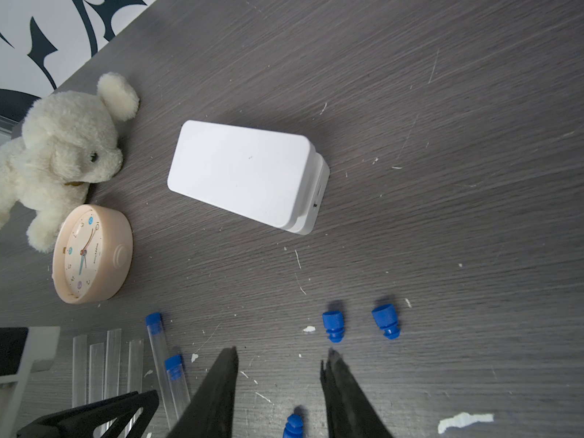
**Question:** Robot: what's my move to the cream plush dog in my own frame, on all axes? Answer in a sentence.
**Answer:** From the current fingertip position, the cream plush dog is reached by moving 29.4 cm left, 0.8 cm up and 21.8 cm forward.

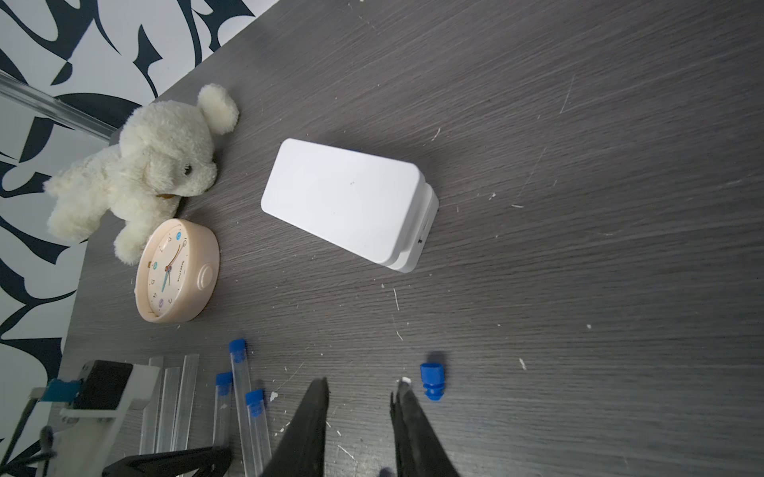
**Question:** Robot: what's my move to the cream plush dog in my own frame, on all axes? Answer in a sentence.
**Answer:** From the current fingertip position, the cream plush dog is reached by moving 26.4 cm left, 1.3 cm up and 23.4 cm forward.

